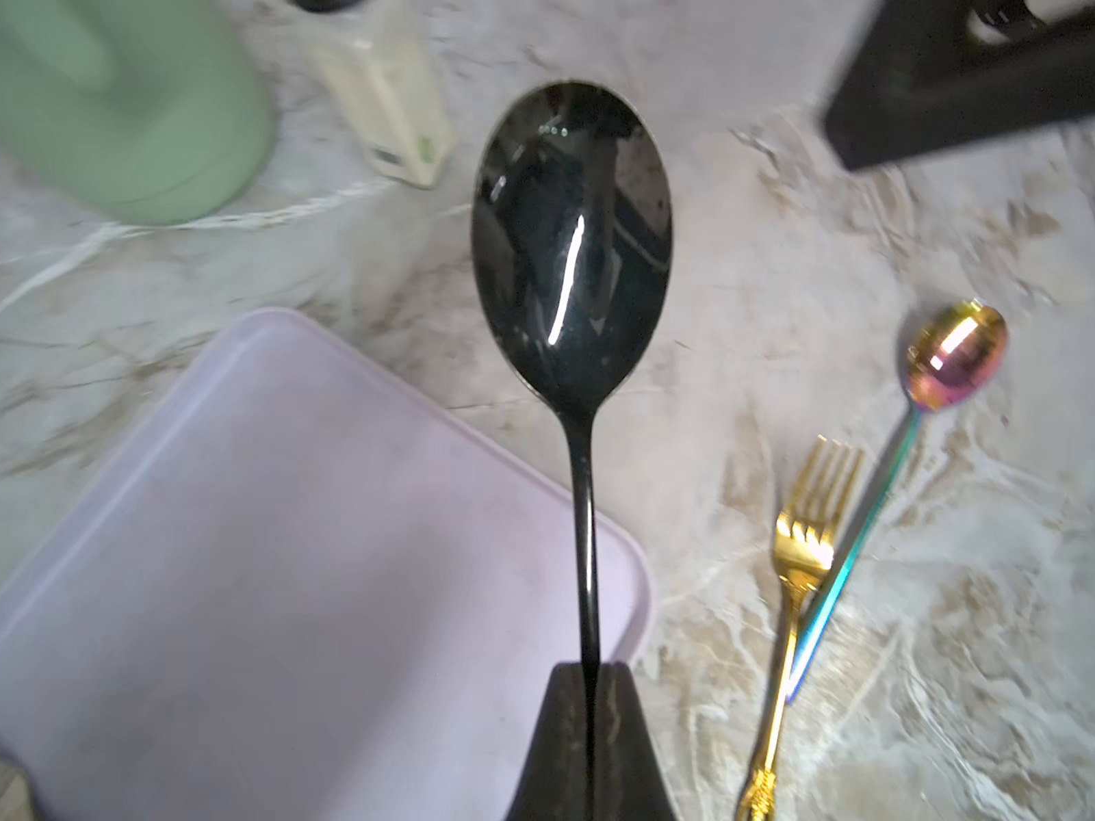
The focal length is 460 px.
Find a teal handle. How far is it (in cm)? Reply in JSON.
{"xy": [816, 620], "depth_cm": 21.2}
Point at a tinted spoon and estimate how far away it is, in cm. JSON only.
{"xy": [957, 352], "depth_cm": 23.0}
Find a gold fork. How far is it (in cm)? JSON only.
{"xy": [816, 505], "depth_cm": 22.7}
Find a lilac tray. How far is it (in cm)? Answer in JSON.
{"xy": [281, 631], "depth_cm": 21.3}
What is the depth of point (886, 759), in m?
0.200
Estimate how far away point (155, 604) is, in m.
0.217
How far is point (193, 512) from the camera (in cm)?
22.8
